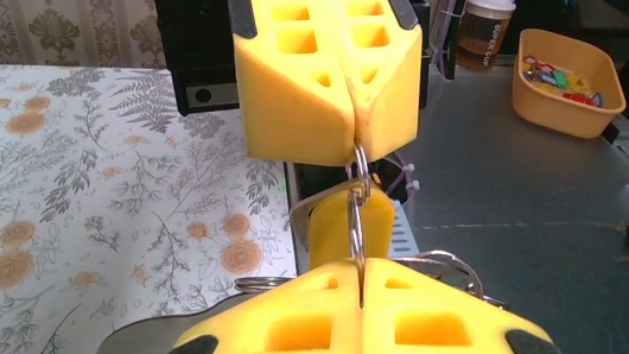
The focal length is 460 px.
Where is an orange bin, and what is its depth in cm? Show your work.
Location: (550, 111)
Edge pixels: (514, 69), (624, 102)
Size in the image = √((624 − 514)² + (102 − 69)²) = 115 px
True size ≈ 17.6 cm
Depth = focal length × true size / size in the image = 460 × 17.6 / 115 = 70.4 cm
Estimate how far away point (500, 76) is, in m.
0.85
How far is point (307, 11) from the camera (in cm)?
12.6
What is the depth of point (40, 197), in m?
0.47
